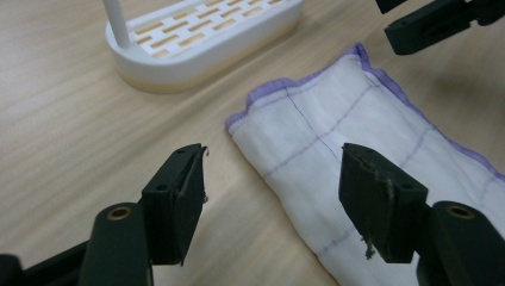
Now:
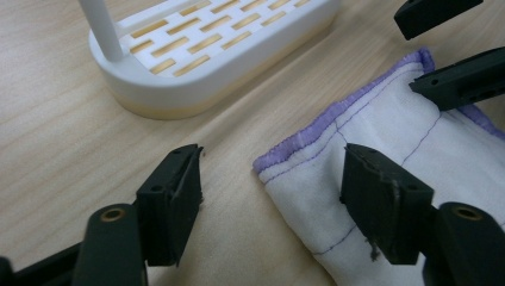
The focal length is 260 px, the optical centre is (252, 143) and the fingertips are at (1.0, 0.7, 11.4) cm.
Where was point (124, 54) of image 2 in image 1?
[131, 42]
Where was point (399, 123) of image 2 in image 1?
[336, 96]
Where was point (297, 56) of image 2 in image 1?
[264, 52]
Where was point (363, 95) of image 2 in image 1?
[312, 79]
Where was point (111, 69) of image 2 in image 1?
[121, 52]
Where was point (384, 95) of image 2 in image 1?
[327, 79]
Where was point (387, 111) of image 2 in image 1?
[328, 89]
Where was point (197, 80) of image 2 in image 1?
[184, 61]
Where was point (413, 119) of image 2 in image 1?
[346, 92]
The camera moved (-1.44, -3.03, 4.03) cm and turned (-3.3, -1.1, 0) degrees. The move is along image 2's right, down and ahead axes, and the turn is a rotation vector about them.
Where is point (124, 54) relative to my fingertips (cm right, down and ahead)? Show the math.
In image 1: (131, 42)
Lens distortion: small
Without the rotation = (131, 42) rotated by (3.3, 1.1, 0) degrees = (134, 25)
Parallax in y = 25 - 54 = -29 px
Pixels from centre = 25 - 143 = -118 px
Depth = (focal length * move down - pixels from centre * move ahead) / parallax = (260 * (-3.03) - (-118) * 4.03) / (-29) = (-787.8 - (-475.54)) / (-29) = -312.26 / (-29) = 10.8 cm
Right of the camera = (x - centre x) * depth / focal length = (124 - 252) * 10.8 / 260 = -5.3 cm
Down from the camera = (y - centre y) * depth / focal length = (54 - 143) * 10.8 / 260 = -3.7 cm
From the fingertips = (right, down, depth) - fingertips = (-5.3, -3.7, 10.8) - (1.0, 0.7, 11.4) = (-6.3, -4.4, -0.6) cm
If I closed now, would that point be between the fingertips? no
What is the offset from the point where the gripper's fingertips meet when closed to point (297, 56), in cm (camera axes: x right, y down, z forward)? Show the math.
In image 1: (264, 52)
Lens distortion: small
Without the rotation = (264, 52) rotated by (3.3, 1.1, 0) degrees = (269, 35)
Parallax in x = 269 - 297 = -28 px
Pixels from centre = 269 - 252 = 17 px
Depth = (focal length * move right - pixels from centre * move ahead) / parallax = (260 * (-1.44) - 17 * 4.03) / (-28) = (-374.4 - 68.51) / (-28) = -442.91 / (-28) = 15.8 cm
Right of the camera = (x - centre x) * depth / focal length = (297 - 252) * 15.8 / 260 = 2.7 cm
Down from the camera = (y - centre y) * depth / focal length = (56 - 143) * 15.8 / 260 = -5.3 cm
From the fingertips = (right, down, depth) - fingertips = (2.7, -5.3, 15.8) - (1.0, 0.7, 11.4) = (1.7, -6.0, 4.4) cm
If I closed now, would that point be between the fingertips? no
